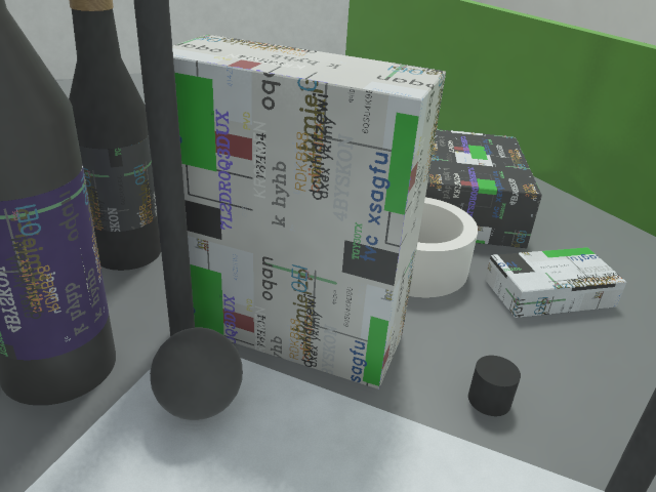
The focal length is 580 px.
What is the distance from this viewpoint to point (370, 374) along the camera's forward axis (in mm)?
403

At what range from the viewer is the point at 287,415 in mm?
374

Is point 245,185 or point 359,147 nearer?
point 359,147

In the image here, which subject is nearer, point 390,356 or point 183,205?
point 183,205

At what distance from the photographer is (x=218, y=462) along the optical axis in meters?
0.34

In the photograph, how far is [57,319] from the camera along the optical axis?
34.9 centimetres

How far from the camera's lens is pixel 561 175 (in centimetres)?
86.3

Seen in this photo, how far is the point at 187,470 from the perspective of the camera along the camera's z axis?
335mm

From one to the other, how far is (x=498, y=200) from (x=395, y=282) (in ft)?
0.81

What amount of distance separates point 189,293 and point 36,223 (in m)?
0.12

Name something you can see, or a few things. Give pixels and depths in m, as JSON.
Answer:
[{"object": "box", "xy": [303, 197], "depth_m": 0.352}, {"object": "bottle", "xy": [113, 141], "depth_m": 0.450}, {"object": "cap", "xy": [493, 385], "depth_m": 0.379}]

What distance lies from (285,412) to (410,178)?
173mm

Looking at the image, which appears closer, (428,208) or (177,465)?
(177,465)

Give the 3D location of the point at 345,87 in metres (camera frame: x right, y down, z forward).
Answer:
(0.010, -0.085, 0.309)

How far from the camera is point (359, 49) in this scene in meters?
1.21

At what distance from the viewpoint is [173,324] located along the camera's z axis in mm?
416

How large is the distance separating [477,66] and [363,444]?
2.489ft

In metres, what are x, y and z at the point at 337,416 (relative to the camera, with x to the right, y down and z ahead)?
(0.006, 0.111, 0.376)
